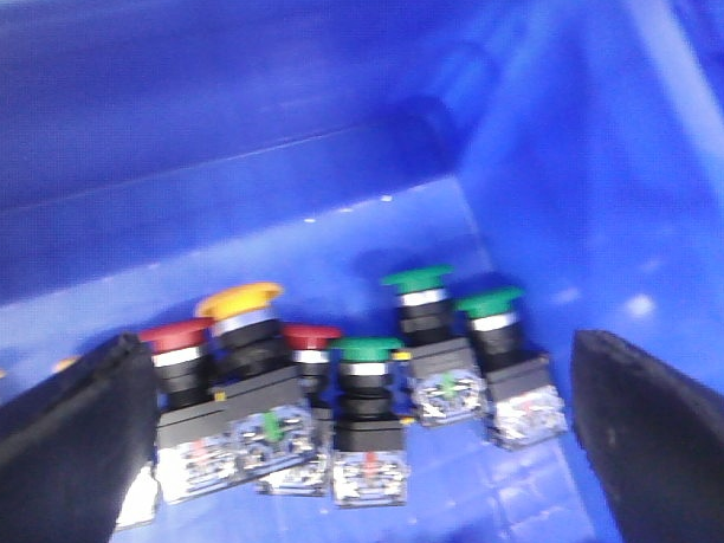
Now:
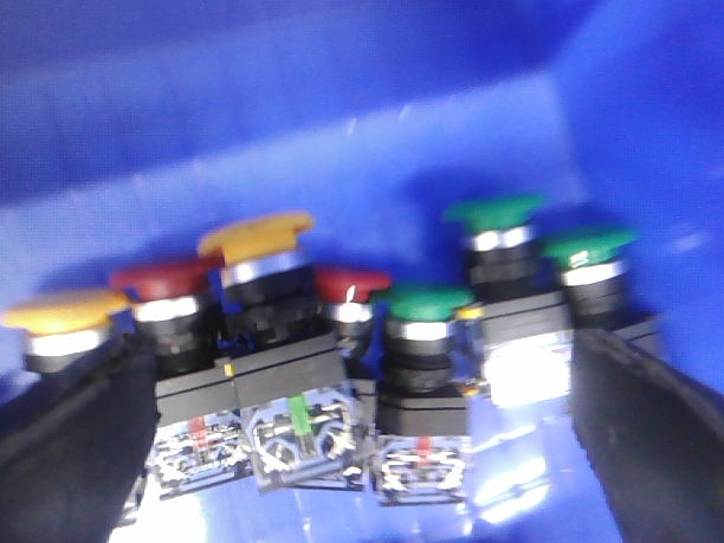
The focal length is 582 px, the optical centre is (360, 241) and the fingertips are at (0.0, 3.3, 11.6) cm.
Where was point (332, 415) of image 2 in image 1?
[294, 426]
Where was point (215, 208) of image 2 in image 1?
[211, 285]
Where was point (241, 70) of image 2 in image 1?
[226, 184]
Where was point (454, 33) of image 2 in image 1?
[385, 148]
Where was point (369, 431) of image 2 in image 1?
[326, 444]
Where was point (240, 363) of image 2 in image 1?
[227, 390]
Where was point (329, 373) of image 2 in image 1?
[291, 394]
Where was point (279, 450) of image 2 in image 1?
[257, 452]
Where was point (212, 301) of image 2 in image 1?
[208, 351]
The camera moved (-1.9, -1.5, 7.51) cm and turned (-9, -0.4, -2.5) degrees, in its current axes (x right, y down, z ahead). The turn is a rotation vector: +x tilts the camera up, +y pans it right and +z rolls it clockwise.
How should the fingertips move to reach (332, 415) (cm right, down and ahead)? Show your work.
In image 1: (294, 426)
Lens distortion: small
Corrected for the turn = (294, 426) rotated by (9, 0.4, 2.5) degrees = (295, 326)
Disparity in y = 326 - 415 = -89 px
Pixels from centre = 326 - 241 = 85 px
Depth = (focal length * move down - pixels from centre * move ahead) / disparity = (582 * (-1.5) - 85 * 7.51) / (-89) = (-873 - 638.35) / (-89) = -1511.35 / (-89) = 17.0 cm
Right of the camera = (x - centre x) * depth / focal length = (332 - 360) * 17.0 / 582 = -0.8 cm
Down from the camera = (y - centre y) * depth / focal length = (415 - 241) * 17.0 / 582 = 5.1 cm
From the fingertips = (right, down, depth) - fingertips = (-0.8, 5.1, 17.0) - (0.0, 3.3, 11.6) = (-0.8, 1.8, 5.4) cm
Between the fingers? no
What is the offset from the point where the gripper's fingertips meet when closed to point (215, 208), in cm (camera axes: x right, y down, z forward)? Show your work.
In image 1: (211, 285)
Lens distortion: small
Corrected for the turn = (211, 285) rotated by (9, 0.4, 2.5) degrees = (215, 187)
Disparity in y = 187 - 208 = -21 px
Pixels from centre = 187 - 241 = -54 px
Depth = (focal length * move down - pixels from centre * move ahead) / disparity = (582 * (-1.5) - (-54) * 7.51) / (-21) = (-873 - (-405.54)) / (-21) = -467.46 / (-21) = 22.3 cm
Right of the camera = (x - centre x) * depth / focal length = (215 - 360) * 22.3 / 582 = -5.6 cm
Down from the camera = (y - centre y) * depth / focal length = (208 - 241) * 22.3 / 582 = -1.3 cm
From the fingertips = (right, down, depth) - fingertips = (-5.6, -1.3, 22.3) - (0.0, 3.3, 11.6) = (-5.6, -4.6, 10.7) cm
Between the fingers? no
